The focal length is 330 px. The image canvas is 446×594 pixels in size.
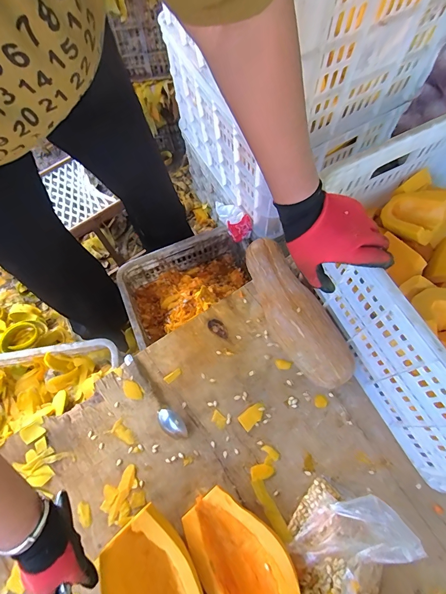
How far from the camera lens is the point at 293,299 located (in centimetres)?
62.8

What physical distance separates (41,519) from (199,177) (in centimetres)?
105.4

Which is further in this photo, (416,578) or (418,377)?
(416,578)

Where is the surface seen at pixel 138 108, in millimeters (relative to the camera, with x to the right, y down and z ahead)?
(-168, -374, 649)

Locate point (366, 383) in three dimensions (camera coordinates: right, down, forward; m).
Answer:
(0.290, 0.174, 0.661)

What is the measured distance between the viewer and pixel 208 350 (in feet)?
2.307

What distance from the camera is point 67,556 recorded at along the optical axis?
417mm

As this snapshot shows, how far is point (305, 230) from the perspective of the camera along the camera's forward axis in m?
0.427

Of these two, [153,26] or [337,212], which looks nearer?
[337,212]

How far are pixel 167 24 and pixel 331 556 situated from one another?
109.7 cm

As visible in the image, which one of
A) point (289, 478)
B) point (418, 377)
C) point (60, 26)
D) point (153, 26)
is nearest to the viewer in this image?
point (60, 26)

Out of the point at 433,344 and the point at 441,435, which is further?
the point at 441,435

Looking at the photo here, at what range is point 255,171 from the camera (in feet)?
2.350

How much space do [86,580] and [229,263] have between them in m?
0.840

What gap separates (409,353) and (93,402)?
1.934 ft

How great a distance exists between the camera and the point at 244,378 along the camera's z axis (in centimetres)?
68.9

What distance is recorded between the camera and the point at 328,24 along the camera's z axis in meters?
0.407

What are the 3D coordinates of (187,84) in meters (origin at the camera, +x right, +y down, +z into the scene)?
(-0.086, -0.519, 0.796)

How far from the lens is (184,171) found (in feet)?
4.629

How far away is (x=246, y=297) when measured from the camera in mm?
762

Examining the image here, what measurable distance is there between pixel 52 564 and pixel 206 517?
0.809ft

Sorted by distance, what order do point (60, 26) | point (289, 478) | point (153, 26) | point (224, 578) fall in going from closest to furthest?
point (60, 26) → point (224, 578) → point (289, 478) → point (153, 26)

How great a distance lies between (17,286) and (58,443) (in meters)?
0.771
